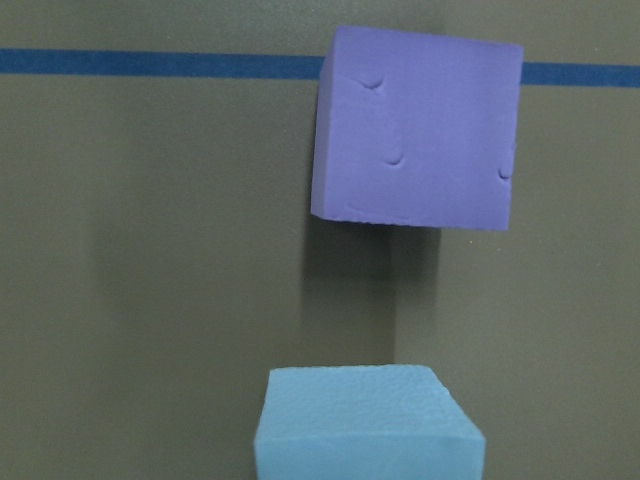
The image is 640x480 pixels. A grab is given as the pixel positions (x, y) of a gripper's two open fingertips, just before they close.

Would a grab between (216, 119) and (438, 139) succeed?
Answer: No

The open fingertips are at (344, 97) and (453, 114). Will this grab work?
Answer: No

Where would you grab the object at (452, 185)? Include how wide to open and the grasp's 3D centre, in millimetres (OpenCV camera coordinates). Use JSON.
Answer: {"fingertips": [[370, 264], [424, 12]], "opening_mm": 88, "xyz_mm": [27, -34, 161]}

